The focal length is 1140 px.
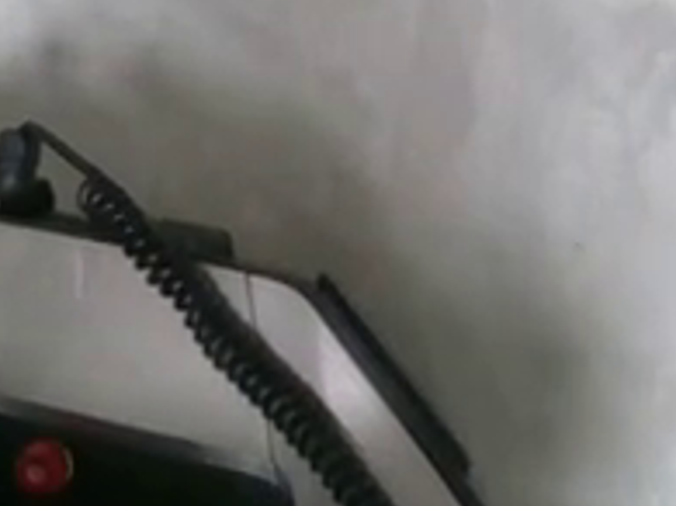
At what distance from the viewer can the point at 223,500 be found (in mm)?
538

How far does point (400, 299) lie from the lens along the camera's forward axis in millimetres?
771

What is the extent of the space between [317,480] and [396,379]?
59 millimetres

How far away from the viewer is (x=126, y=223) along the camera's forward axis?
0.541 metres

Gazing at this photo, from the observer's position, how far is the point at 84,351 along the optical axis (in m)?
0.547

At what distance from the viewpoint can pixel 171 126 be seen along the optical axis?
0.794 m

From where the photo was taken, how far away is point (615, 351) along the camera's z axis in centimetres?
74.8

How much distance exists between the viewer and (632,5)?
74.1 centimetres

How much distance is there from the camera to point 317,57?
77.6cm

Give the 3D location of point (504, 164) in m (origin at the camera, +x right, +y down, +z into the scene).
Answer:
(0.107, -0.059, 0.756)

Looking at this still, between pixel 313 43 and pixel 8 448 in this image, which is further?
pixel 313 43

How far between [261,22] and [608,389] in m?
0.332

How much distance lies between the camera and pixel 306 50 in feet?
2.550

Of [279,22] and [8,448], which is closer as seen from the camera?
[8,448]

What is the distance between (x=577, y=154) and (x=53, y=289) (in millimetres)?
362

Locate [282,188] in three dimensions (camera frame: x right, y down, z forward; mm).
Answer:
(-39, -45, 782)

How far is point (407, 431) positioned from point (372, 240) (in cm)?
25.6

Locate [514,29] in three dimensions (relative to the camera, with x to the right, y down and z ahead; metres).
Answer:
(0.115, -0.148, 0.753)

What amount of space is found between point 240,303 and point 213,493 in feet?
0.293

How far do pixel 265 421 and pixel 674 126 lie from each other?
35.7 cm
